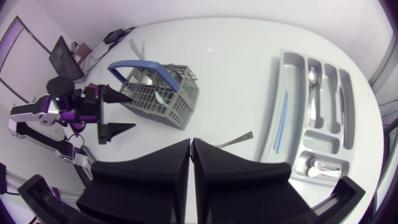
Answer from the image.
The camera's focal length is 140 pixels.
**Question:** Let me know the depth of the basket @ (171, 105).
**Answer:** About 331mm

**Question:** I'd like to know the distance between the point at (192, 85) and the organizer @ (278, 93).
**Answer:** About 238mm

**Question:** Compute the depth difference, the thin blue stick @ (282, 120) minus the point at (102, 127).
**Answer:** About 53mm

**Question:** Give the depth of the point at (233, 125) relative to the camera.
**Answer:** About 371mm

